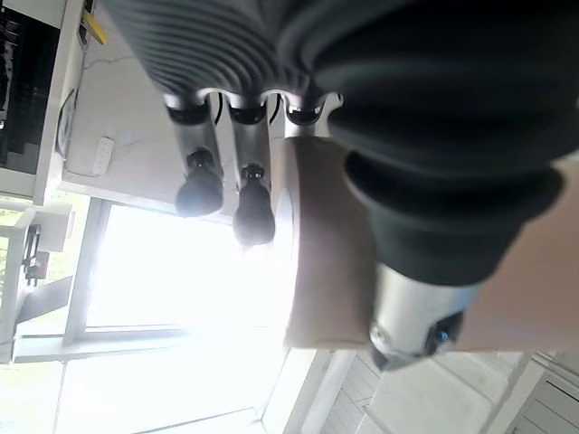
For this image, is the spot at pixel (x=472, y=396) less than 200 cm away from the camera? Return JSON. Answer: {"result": true}
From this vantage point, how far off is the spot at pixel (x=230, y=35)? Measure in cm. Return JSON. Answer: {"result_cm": 6.4}
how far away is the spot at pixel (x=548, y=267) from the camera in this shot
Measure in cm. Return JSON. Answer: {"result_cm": 9.6}
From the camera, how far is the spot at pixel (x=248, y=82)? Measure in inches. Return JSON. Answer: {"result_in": 3.3}
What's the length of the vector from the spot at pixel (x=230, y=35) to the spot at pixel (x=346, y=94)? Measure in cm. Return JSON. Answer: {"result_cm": 3.2}
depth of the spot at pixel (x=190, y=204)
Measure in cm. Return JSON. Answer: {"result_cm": 11.6}
